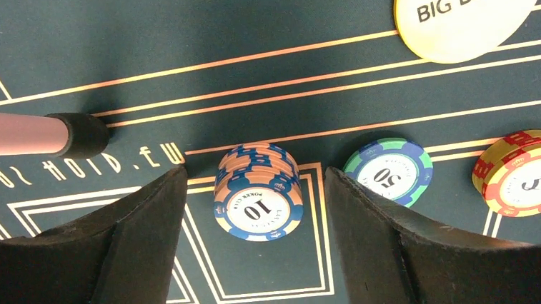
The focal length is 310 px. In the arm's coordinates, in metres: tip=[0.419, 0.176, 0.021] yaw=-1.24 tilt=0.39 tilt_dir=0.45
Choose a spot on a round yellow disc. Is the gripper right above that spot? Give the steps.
Round yellow disc: at (465, 1)
Where the gripper would land: (253, 191)
Error right in the image ≈ 0.074 m
Error up in the image ≈ 0.085 m
Image right, in the arm's axes = (cos(yaw), sin(yaw)) = (cos(-1.24), sin(-1.24)) = (0.325, -0.946)
Image up, in the arm's axes = (-sin(yaw), cos(yaw)) = (0.946, 0.325)
Move = error right × image right + error up × image up = 0.074 × (0.325, -0.946) + 0.085 × (0.946, 0.325) = (0.104, -0.042) m
New position = tip + move = (0.419, 0.176) + (0.104, -0.042) = (0.523, 0.134) m
Length of the move = √(0.104² + (-0.042)²) = 0.112 m
Lined up (within 0.02 m)? 0.112 ≥ 0.02, so no
